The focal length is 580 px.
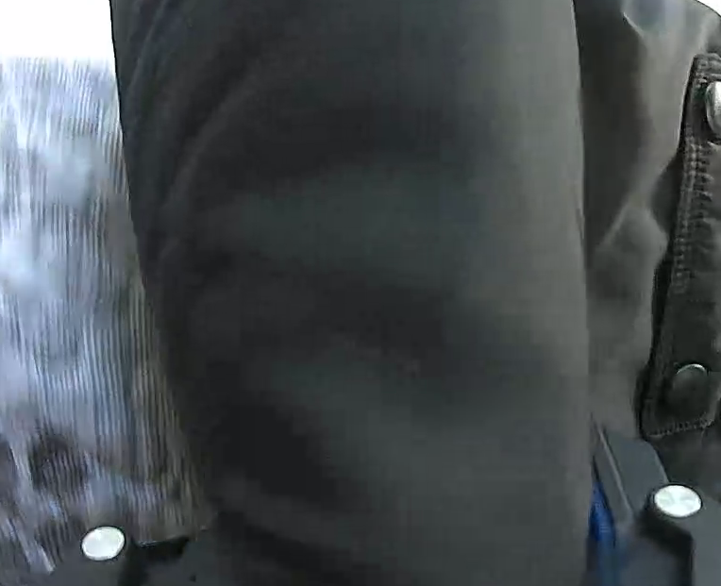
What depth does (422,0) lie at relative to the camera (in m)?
0.069

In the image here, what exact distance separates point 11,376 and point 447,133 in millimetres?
126

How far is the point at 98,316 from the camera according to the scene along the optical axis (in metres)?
0.141

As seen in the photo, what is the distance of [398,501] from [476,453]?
0.011m

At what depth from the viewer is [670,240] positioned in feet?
0.454

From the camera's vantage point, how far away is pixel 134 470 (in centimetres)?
14.2

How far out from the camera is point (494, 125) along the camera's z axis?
71mm

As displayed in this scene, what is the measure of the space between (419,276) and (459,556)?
0.035m

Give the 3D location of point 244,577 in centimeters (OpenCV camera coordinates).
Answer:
(-1.8, 3.9, 7.3)

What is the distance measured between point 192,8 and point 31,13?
0.353ft

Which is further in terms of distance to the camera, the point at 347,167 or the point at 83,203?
the point at 83,203

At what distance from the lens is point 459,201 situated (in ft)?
0.227

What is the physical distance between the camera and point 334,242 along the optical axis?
6.9 cm

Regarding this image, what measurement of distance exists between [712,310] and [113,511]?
17.7 centimetres

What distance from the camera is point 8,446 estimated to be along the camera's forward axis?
127 millimetres

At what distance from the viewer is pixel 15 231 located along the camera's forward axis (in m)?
0.138

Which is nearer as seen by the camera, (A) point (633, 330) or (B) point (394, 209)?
(B) point (394, 209)

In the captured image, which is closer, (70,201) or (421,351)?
(421,351)

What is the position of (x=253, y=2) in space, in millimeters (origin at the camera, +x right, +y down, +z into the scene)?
(-17, -40, 74)

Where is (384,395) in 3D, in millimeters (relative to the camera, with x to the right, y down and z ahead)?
(3, 12, 67)

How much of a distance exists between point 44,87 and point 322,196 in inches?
5.01
